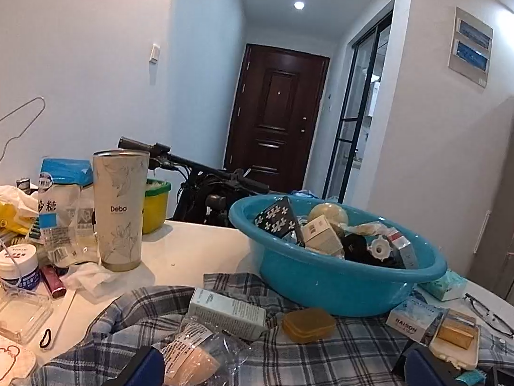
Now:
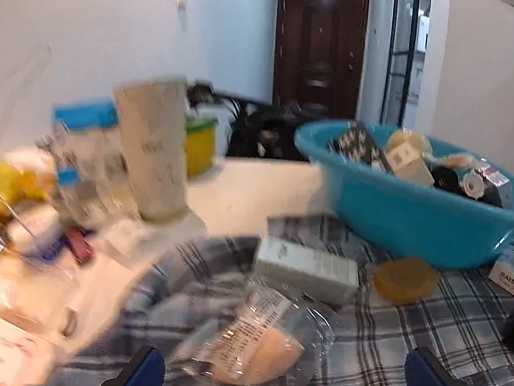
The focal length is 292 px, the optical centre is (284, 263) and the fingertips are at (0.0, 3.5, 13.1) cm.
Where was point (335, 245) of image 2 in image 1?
[255, 298]
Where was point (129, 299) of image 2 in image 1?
[94, 325]
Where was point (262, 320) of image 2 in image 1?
[190, 341]
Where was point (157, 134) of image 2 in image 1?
[123, 198]
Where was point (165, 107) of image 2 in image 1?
[131, 175]
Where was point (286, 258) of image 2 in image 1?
[211, 303]
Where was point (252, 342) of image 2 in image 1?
[182, 355]
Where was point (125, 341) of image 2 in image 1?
[93, 353]
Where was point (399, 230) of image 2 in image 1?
[306, 288]
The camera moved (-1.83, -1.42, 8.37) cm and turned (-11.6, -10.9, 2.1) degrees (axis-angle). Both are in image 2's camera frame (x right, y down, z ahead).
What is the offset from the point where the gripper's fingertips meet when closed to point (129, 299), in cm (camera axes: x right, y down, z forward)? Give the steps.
Match in image 1: (94, 325)
Lens distortion: too large to triangulate
Estimated depth ≈ 20.8 cm
Right of the camera ≈ -12.4 cm
Down from the camera ≈ 2.9 cm
Offset = (right, down, depth) - fingertips = (-12.4, 2.9, 20.8) - (0.0, 3.5, 13.1) = (-12.4, -0.6, 7.7) cm
If I closed now, would that point be between the fingertips? no
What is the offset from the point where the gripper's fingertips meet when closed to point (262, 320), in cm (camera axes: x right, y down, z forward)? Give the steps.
Match in image 1: (190, 341)
Lens distortion: too large to triangulate
Estimated depth ≈ 16.4 cm
Right of the camera = (x - centre x) * depth / focal length = (262 - 284) * 16.4 / 292 = -1.2 cm
Down from the camera = (y - centre y) * depth / focal length = (320 - 263) * 16.4 / 292 = 3.2 cm
Offset = (right, down, depth) - fingertips = (-1.2, 3.2, 16.4) - (0.0, 3.5, 13.1) = (-1.2, -0.3, 3.3) cm
If I closed now, would that point be between the fingertips? no
